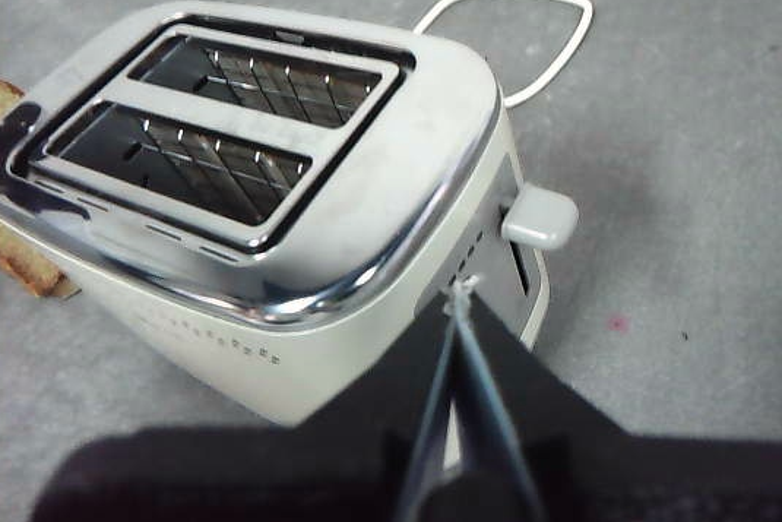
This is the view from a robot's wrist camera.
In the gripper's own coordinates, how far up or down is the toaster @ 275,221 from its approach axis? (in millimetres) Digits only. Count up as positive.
-29

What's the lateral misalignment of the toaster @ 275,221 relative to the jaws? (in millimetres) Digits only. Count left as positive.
69

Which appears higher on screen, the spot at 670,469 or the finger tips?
the finger tips

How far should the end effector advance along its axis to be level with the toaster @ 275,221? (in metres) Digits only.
0.101

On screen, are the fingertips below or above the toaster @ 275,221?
below

